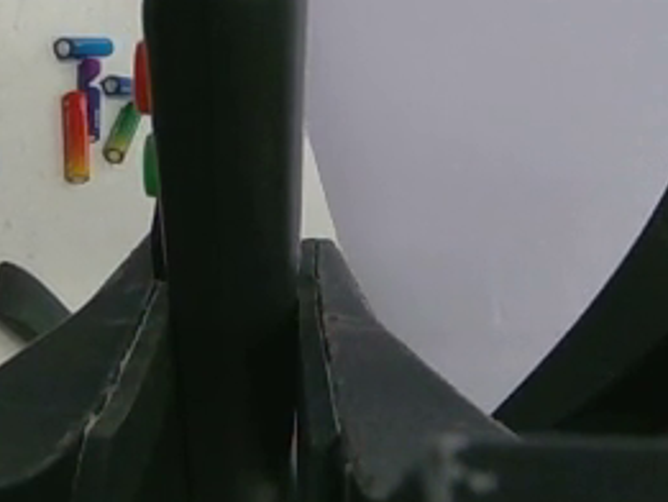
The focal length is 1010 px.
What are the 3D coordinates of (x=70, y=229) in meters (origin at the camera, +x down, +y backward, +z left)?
(-0.010, -0.442, 0.117)

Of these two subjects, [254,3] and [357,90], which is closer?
[254,3]

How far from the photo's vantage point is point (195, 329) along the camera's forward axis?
10.7 cm

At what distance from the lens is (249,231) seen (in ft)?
0.32

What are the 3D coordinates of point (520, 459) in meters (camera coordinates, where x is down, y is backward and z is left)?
(0.007, -0.036, -0.006)

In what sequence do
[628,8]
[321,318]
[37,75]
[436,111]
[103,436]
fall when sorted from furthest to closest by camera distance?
[436,111]
[628,8]
[37,75]
[321,318]
[103,436]

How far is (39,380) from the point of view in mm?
90

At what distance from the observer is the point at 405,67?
2.665 ft

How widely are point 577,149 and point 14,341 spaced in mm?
526

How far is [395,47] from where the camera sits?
0.81m

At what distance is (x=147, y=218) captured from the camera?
511mm

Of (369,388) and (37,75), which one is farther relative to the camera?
(37,75)

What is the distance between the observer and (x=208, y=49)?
0.08 m

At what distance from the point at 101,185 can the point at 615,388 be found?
33.1 cm

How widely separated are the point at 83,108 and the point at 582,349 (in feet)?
1.04

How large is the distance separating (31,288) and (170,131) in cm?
32.1

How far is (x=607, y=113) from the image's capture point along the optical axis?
0.78m

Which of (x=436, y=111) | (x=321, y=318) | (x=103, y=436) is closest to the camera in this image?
(x=103, y=436)

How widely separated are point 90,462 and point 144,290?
0.05m

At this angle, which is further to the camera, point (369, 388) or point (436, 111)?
point (436, 111)

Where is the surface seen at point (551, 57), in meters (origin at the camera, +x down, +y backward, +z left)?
(-0.151, -0.784, -0.169)

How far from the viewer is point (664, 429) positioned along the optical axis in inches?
7.71

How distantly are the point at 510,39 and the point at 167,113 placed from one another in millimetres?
733
